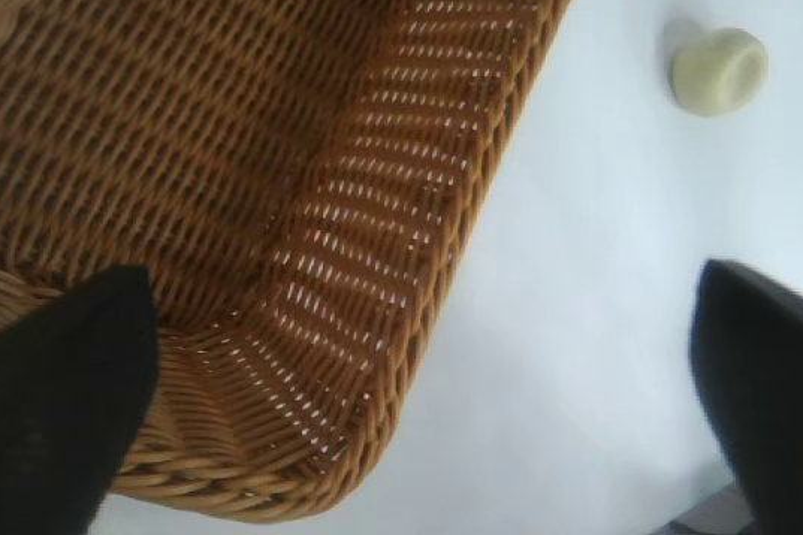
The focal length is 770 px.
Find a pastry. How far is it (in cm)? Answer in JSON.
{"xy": [720, 69], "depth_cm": 47.4}
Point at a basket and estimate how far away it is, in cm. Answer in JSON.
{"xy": [290, 117], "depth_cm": 33.1}
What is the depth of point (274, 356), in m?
0.301
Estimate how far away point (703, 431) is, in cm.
54.7
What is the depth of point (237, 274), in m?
0.320
